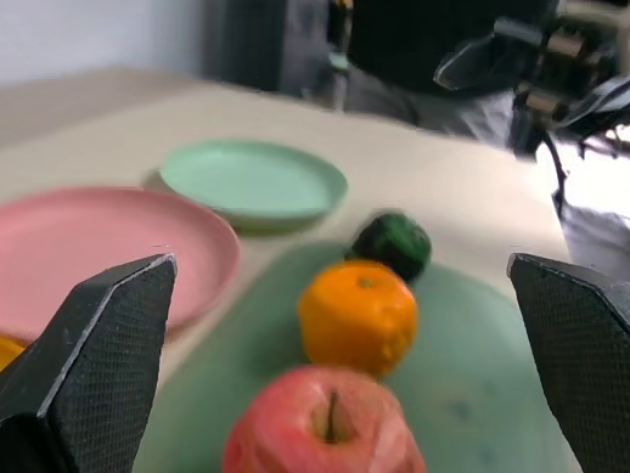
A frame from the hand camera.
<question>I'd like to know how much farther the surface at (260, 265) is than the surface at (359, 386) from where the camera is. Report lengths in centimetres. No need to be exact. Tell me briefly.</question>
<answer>19 cm more distance.</answer>
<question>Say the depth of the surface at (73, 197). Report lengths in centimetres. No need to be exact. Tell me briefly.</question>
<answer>39 cm from the camera.</answer>
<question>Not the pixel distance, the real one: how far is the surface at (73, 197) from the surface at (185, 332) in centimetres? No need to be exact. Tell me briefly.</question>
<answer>approx 18 cm</answer>
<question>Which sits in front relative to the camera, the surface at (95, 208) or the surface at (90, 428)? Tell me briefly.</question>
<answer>That's the surface at (90, 428).</answer>
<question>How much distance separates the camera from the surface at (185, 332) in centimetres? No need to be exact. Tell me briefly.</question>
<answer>29 cm from the camera.</answer>
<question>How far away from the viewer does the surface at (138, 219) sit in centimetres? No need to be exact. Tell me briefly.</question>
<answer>The depth is 39 cm.</answer>
